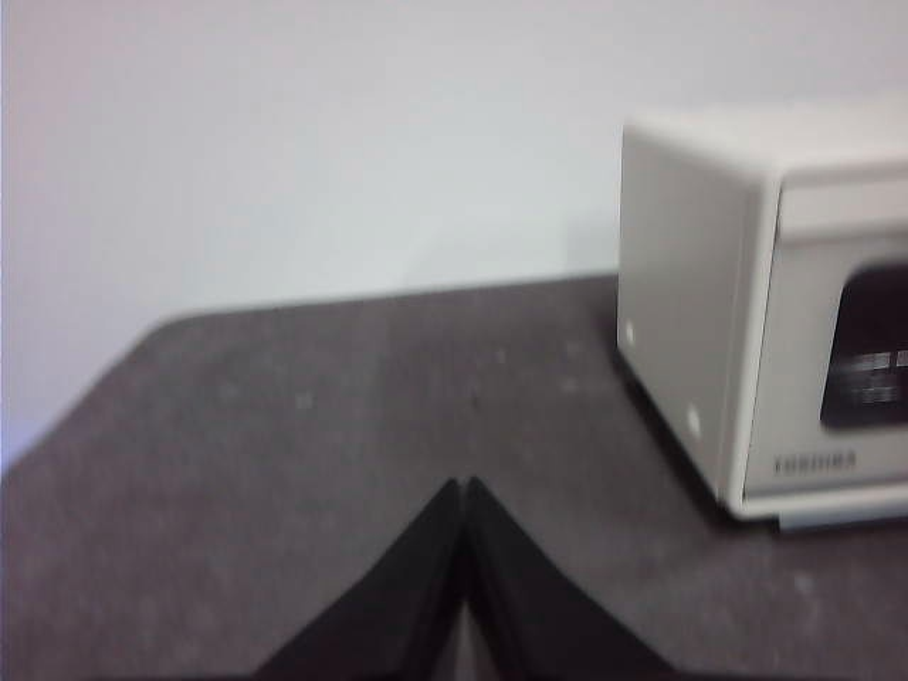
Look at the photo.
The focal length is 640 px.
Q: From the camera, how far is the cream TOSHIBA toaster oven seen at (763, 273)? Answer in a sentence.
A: The camera is separated from the cream TOSHIBA toaster oven seen at (763, 273) by 27.1cm.
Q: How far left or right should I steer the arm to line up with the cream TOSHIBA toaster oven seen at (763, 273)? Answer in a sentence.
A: Compared with the fingertips, the cream TOSHIBA toaster oven seen at (763, 273) sits off to the side by 12.4cm to the right.
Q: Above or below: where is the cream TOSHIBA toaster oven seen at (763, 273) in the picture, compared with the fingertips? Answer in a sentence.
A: The cream TOSHIBA toaster oven seen at (763, 273) appears above the fingertips in the picture.
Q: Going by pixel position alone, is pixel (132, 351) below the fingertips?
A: No.
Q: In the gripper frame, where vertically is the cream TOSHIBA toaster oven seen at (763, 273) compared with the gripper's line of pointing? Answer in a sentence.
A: In the gripper frame, the vertical correction needed to align with the cream TOSHIBA toaster oven seen at (763, 273) is 0.3cm up.
